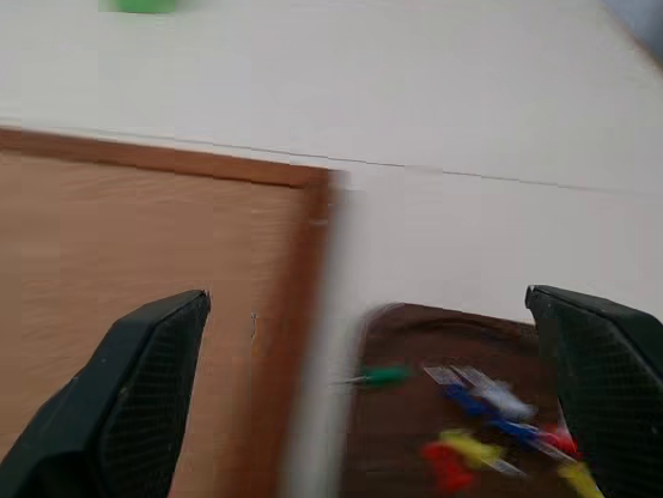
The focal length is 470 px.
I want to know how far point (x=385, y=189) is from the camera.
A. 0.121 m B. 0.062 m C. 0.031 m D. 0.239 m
D
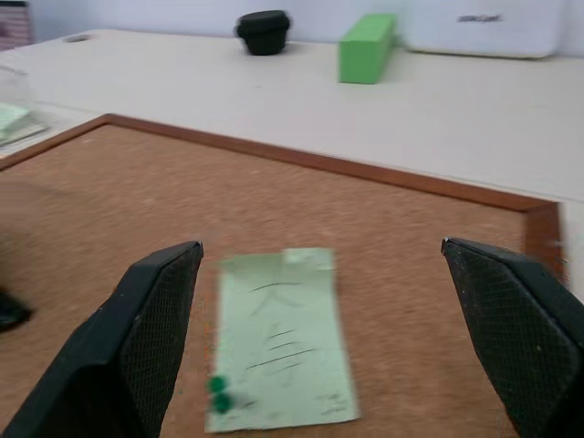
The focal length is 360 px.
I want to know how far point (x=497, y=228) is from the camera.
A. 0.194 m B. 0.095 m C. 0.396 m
A
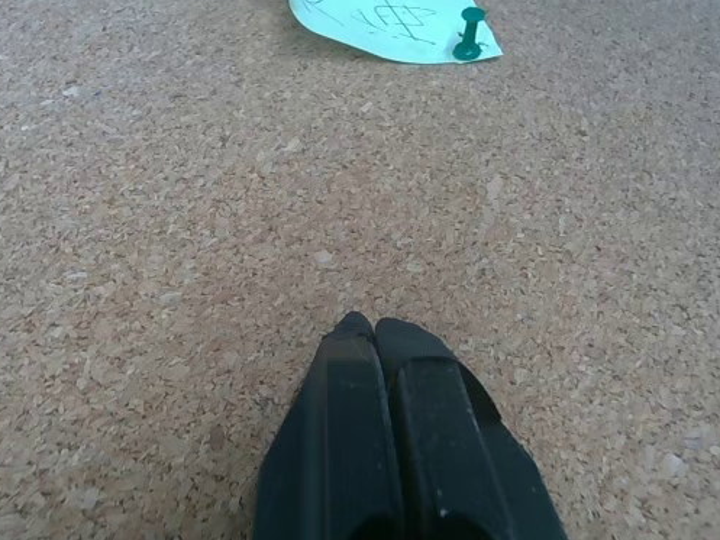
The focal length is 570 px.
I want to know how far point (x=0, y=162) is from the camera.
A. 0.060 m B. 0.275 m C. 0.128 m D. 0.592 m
C
